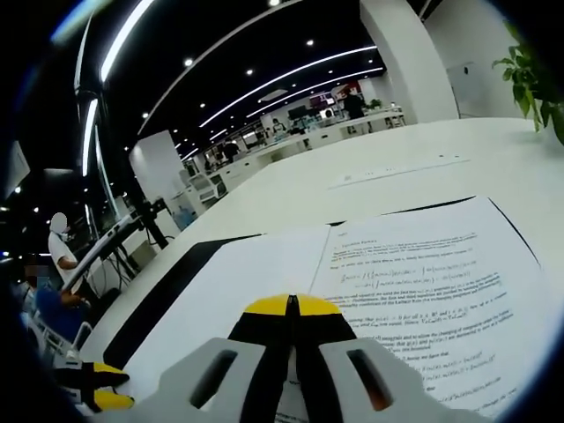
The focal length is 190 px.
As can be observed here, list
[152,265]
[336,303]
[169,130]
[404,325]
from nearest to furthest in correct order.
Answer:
[404,325]
[336,303]
[152,265]
[169,130]

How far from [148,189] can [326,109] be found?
460.7 centimetres

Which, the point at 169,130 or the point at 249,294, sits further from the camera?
the point at 169,130

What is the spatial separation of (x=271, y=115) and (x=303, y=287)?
20.850ft

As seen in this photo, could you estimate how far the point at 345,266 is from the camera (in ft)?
0.469

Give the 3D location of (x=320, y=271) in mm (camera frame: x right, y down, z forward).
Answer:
(26, 46, 150)

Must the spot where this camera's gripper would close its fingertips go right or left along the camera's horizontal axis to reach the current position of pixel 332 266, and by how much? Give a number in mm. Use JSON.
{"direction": "right", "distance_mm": 32}

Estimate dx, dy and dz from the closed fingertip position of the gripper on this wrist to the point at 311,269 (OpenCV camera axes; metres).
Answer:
(0.015, -0.016, 0.033)

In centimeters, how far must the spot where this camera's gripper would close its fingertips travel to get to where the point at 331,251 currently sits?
6.2

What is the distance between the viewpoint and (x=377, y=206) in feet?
0.706

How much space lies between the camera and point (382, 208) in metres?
0.207

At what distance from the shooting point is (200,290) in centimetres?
20.0

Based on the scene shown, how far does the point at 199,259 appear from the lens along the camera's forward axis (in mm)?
284

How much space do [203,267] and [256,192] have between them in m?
0.321

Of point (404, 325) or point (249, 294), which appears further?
point (249, 294)

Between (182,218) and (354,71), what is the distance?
6.510 metres

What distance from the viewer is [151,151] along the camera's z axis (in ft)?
11.163

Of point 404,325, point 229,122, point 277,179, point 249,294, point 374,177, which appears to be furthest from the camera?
point 229,122

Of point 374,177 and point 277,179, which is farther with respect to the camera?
point 277,179

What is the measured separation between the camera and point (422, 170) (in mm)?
248

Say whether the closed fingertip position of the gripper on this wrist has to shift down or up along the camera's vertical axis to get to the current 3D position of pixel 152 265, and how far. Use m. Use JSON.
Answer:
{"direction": "down", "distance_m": 0.063}

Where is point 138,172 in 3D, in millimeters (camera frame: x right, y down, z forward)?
(-3540, -1041, 3238)

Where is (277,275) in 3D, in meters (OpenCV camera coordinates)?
(-0.011, 0.056, 0.171)

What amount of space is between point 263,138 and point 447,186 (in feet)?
19.231

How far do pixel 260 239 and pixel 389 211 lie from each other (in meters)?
0.172

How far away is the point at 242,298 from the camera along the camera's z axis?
160 millimetres

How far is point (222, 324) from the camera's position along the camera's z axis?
13.6 centimetres
